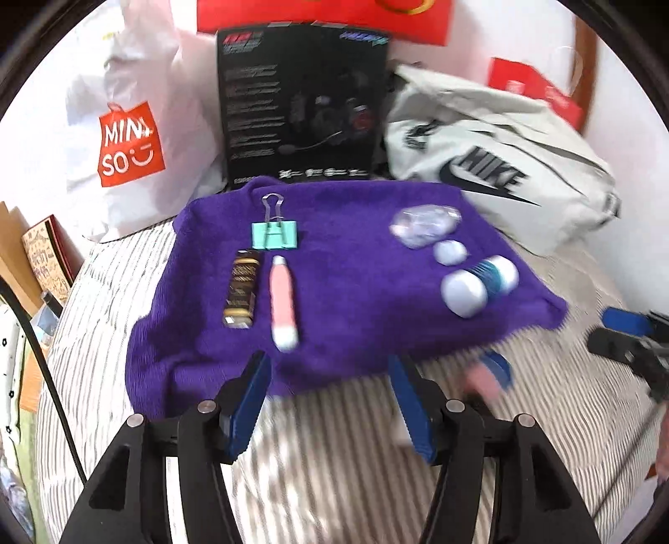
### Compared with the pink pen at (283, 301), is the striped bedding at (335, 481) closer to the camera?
Yes

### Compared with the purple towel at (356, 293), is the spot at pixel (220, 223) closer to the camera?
No

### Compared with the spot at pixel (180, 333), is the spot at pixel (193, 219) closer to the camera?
No

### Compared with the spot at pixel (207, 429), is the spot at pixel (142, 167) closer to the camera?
No

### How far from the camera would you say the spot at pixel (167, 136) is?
7.4 inches

